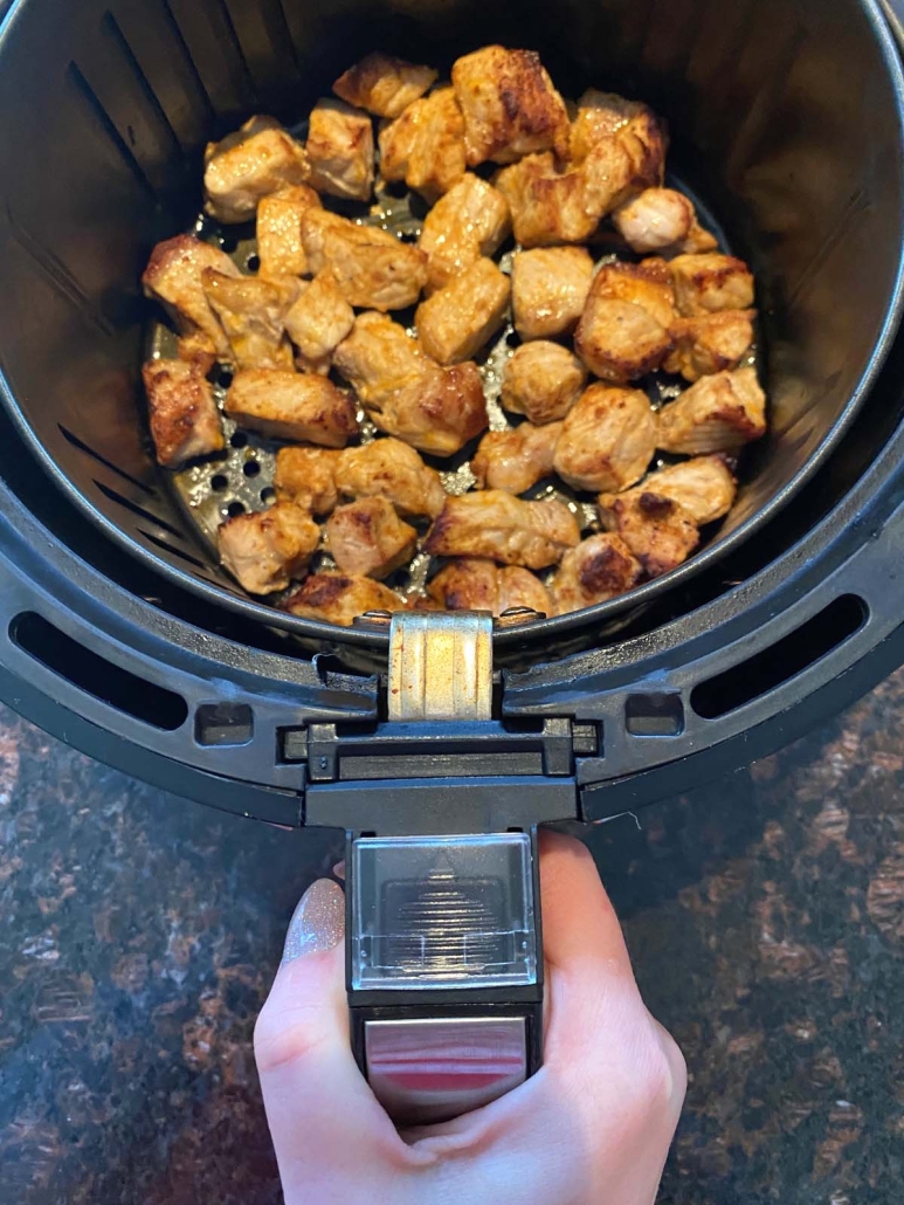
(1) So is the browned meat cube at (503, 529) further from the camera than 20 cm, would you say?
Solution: Yes
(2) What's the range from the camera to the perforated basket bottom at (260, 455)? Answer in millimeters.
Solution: 379 mm
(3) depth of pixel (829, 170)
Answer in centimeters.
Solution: 32.4 cm
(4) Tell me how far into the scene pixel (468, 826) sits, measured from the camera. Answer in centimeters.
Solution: 24.2 cm
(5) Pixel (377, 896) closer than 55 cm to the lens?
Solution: Yes
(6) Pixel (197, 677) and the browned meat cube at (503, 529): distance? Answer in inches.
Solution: 4.7 in
